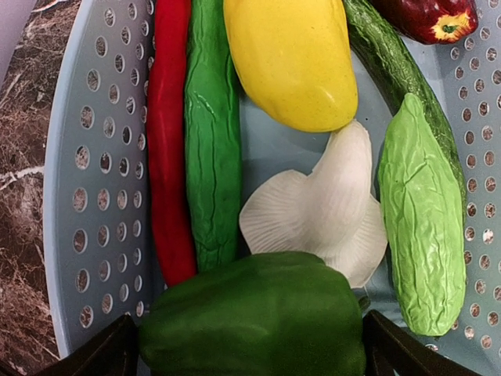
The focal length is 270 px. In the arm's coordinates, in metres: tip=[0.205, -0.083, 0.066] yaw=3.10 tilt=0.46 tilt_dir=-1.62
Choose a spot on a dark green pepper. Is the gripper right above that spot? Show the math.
Dark green pepper: at (254, 314)
Where the gripper would land: (250, 331)
Error right in the image ≈ 0.001 m
Error up in the image ≈ 0.015 m
Image right, in the arm's axes = (cos(yaw), sin(yaw)) = (cos(3.10), sin(3.10)) = (-0.999, 0.042)
Image up, in the arm's axes = (-sin(yaw), cos(yaw)) = (-0.042, -0.999)
Move = error right × image right + error up × image up = 0.001 × (-0.999, 0.042) + 0.015 × (-0.042, -0.999) = (-0.002, -0.015) m
Target = tip + move = (0.205, -0.083) + (-0.002, -0.015) = (0.203, -0.098) m
Distance to move = √((-0.002)² + (-0.015)²) = 0.015 m
Lined up (within 0.02 m)? 0.015 < 0.02, so yes
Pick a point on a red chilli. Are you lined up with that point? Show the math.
Red chilli: at (168, 141)
Where the gripper would land: (250, 331)
Error right in the image ≈ -0.039 m
Error up in the image ≈ 0.079 m
Image right, in the arm's axes = (cos(yaw), sin(yaw)) = (cos(3.10), sin(3.10)) = (-0.999, 0.042)
Image up, in the arm's axes = (-sin(yaw), cos(yaw)) = (-0.042, -0.999)
Move = error right × image right + error up × image up = -0.039 × (-0.999, 0.042) + 0.079 × (-0.042, -0.999) = (0.036, -0.081) m
Target = tip + move = (0.205, -0.083) + (0.036, -0.081) = (0.241, -0.164) m
Distance to move = √(0.036² + (-0.081)²) = 0.089 m
Lined up (within 0.02 m)? 0.089 ≥ 0.02, so no
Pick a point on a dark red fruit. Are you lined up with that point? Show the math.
Dark red fruit: at (434, 17)
Where the gripper would land: (250, 331)
Error right in the image ≈ 0.098 m
Error up in the image ≈ 0.140 m
Image right, in the arm's axes = (cos(yaw), sin(yaw)) = (cos(3.10), sin(3.10)) = (-0.999, 0.042)
Image up, in the arm's axes = (-sin(yaw), cos(yaw)) = (-0.042, -0.999)
Move = error right × image right + error up × image up = 0.098 × (-0.999, 0.042) + 0.140 × (-0.042, -0.999) = (-0.104, -0.136) m
Target = tip + move = (0.205, -0.083) + (-0.104, -0.136) = (0.101, -0.219) m
Distance to move = √((-0.104)² + (-0.136)²) = 0.171 m
Lined up (within 0.02 m)? 0.171 ≥ 0.02, so no
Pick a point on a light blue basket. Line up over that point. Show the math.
Light blue basket: at (95, 173)
Where the gripper would land: (250, 331)
Error right in the image ≈ -0.059 m
Error up in the image ≈ 0.061 m
Image right, in the arm's axes = (cos(yaw), sin(yaw)) = (cos(3.10), sin(3.10)) = (-0.999, 0.042)
Image up, in the arm's axes = (-sin(yaw), cos(yaw)) = (-0.042, -0.999)
Move = error right × image right + error up × image up = -0.059 × (-0.999, 0.042) + 0.061 × (-0.042, -0.999) = (0.056, -0.063) m
Target = tip + move = (0.205, -0.083) + (0.056, -0.063) = (0.261, -0.146) m
Distance to move = √(0.056² + (-0.063)²) = 0.084 m
Already lined up (within 0.02 m)? 0.084 ≥ 0.02, so no
